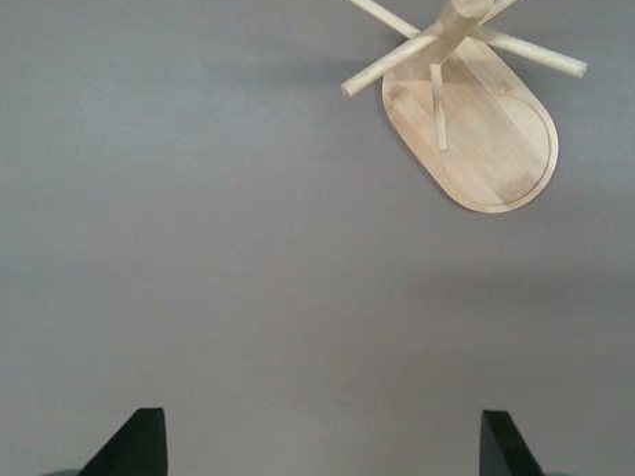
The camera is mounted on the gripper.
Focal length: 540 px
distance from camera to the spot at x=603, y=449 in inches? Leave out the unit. 24.5
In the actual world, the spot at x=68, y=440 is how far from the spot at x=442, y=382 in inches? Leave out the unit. 18.5
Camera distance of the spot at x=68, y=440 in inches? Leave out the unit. 27.0
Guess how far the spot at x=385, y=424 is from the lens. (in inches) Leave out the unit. 25.3
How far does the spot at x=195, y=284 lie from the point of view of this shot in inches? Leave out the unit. 25.1
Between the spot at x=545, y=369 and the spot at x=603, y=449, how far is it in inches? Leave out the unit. 5.0
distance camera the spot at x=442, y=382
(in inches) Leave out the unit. 24.7
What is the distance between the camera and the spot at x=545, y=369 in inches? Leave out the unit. 24.2
